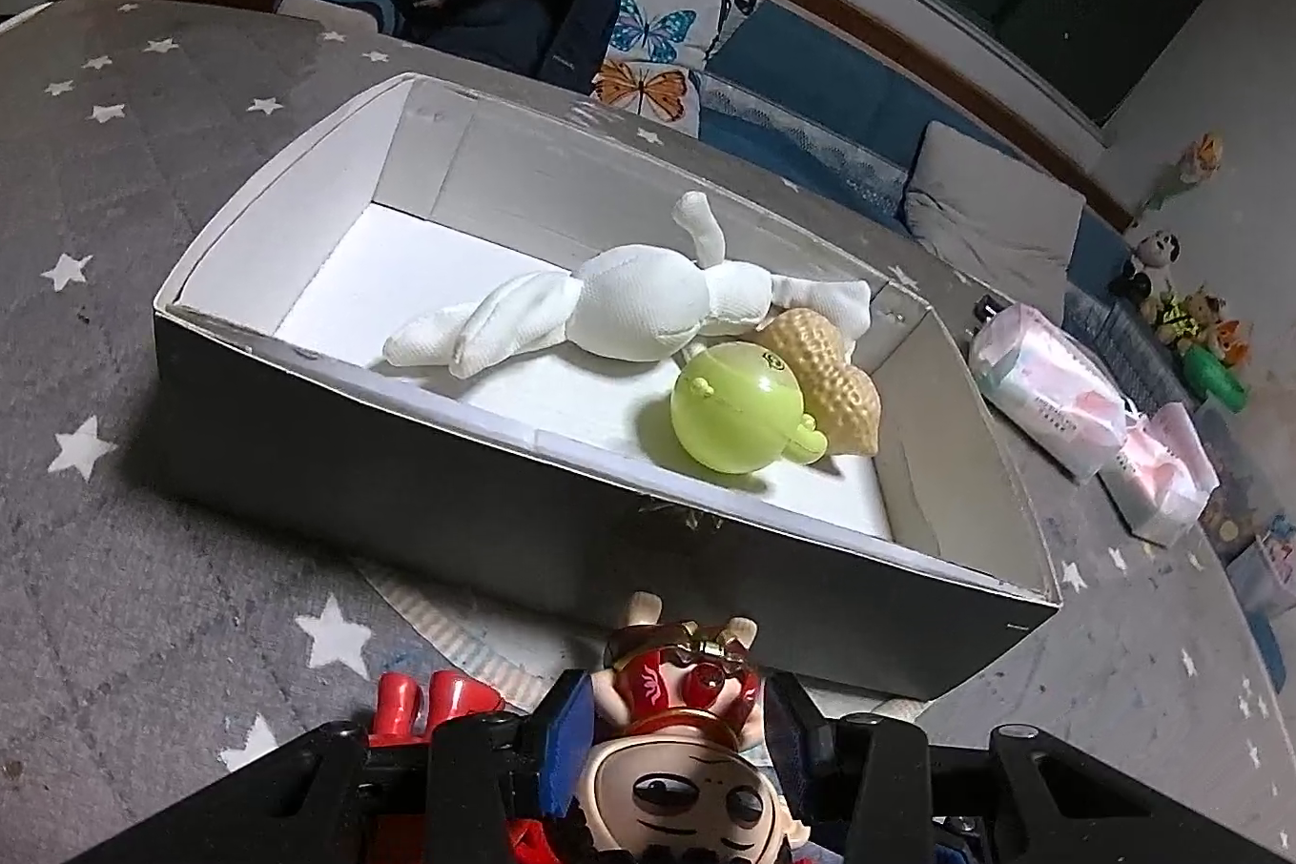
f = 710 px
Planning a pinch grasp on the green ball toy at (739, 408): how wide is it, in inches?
Around 1.9 in, I'd say.
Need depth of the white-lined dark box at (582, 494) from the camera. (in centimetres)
16.0 cm from the camera.
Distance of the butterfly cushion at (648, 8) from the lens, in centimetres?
Depth: 124.0 cm.
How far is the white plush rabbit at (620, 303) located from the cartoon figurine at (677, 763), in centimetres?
Around 17.5 cm, point to point.
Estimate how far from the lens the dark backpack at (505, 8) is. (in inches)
Its depth is about 37.8 in.
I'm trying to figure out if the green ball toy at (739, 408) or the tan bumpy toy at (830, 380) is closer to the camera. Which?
The green ball toy is nearer.
